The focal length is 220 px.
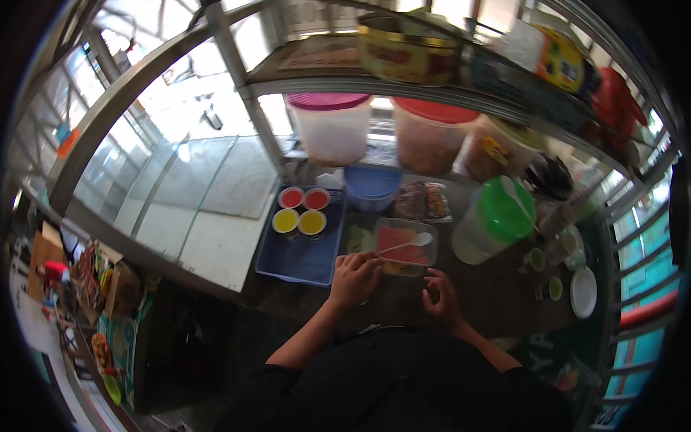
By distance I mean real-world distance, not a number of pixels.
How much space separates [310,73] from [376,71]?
122mm

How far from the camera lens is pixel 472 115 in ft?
1.20

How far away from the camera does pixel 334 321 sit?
0.43 metres

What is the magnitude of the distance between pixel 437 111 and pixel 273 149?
398mm

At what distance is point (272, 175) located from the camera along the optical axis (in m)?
0.69

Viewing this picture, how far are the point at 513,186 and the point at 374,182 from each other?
0.36m

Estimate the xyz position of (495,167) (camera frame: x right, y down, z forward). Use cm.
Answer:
(40.2, -12.9, 49.4)

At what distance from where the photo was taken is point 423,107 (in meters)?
0.39

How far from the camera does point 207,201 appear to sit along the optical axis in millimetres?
666

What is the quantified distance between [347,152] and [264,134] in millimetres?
222

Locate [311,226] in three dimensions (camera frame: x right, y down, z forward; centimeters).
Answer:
(-9.3, 3.0, 61.9)

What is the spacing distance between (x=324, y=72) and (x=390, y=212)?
468 millimetres

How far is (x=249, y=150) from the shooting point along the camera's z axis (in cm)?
78.5

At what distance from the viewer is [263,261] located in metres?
0.59

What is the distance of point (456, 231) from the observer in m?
0.65

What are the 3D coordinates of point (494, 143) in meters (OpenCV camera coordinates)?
(0.350, -0.169, 0.421)

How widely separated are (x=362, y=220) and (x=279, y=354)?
0.48m

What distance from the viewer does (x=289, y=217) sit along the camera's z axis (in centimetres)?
62.5
